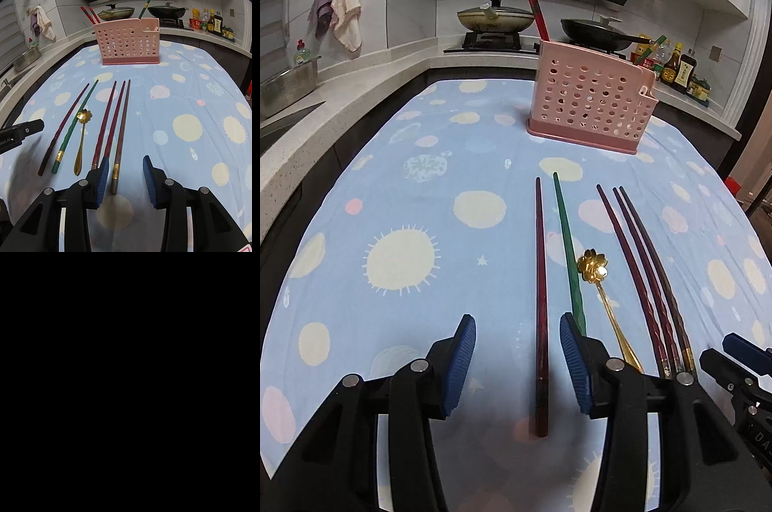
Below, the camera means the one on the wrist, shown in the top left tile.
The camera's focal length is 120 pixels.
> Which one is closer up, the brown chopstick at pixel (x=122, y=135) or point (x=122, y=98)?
The brown chopstick at pixel (x=122, y=135), I think.
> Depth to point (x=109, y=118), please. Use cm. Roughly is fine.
Close to 21 centimeters.
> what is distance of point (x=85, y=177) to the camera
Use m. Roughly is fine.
Maybe 0.15 meters.
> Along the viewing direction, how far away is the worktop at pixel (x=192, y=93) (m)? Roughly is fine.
That's 0.22 meters.
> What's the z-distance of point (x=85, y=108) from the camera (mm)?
About 232 millimeters from the camera.
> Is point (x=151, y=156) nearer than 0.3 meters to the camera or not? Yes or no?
Yes.
